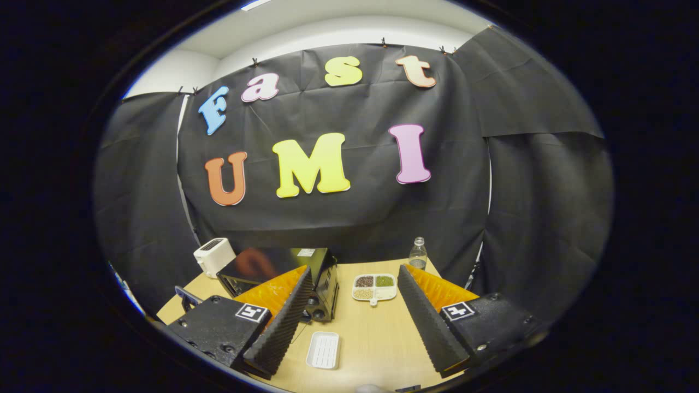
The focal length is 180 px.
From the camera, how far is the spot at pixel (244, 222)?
768 mm
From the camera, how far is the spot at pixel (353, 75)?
632 mm
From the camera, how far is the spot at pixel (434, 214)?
717 mm
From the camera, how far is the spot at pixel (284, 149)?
721 mm
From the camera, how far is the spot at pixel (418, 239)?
493 mm
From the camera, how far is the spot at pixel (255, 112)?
677 mm
